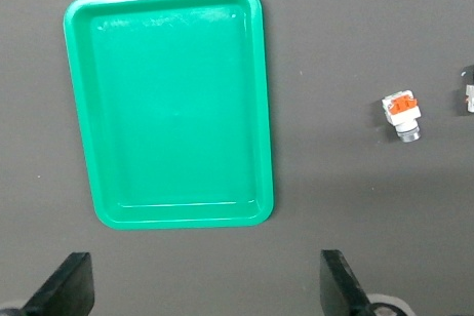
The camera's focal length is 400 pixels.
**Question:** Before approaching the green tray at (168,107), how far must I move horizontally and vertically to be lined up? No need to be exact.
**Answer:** left: 8 centimeters; up: 6 centimeters

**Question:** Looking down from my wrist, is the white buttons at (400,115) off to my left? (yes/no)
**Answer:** no

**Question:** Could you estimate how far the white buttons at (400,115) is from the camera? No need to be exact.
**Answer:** 51 centimeters

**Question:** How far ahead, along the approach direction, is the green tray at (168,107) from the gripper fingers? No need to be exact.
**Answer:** 41 centimeters

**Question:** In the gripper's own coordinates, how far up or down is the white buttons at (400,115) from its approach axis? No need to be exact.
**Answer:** up: 5 centimeters

